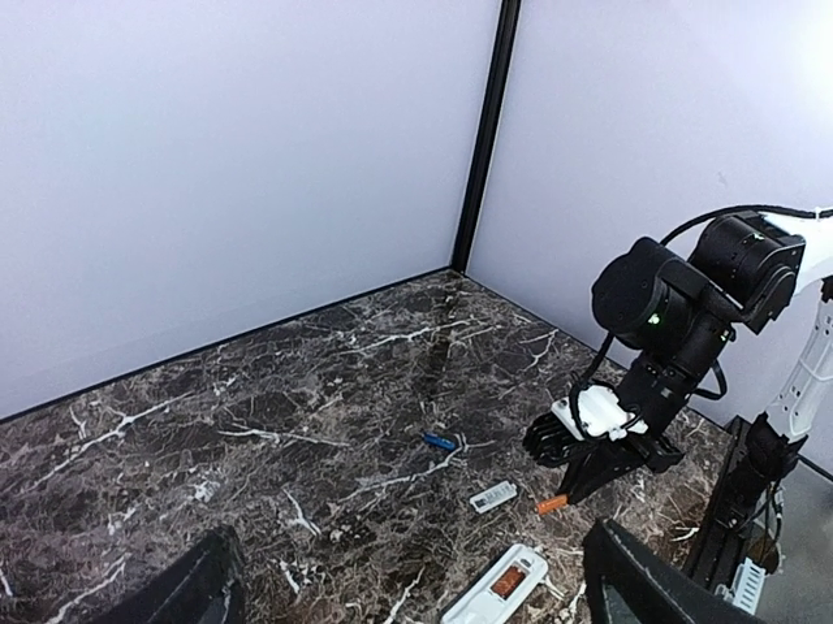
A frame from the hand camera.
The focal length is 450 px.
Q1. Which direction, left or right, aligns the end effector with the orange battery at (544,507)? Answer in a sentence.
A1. To reach the orange battery at (544,507), the hand has to go right.

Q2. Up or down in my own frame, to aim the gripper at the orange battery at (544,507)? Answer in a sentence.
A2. In the end effector's frame, pointing straight at the orange battery at (544,507) requires the gripper to move down.

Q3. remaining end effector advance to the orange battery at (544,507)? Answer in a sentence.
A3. Projected onto the approach axis, the distance from the fingertips to the orange battery at (544,507) comes to 7.5 in.

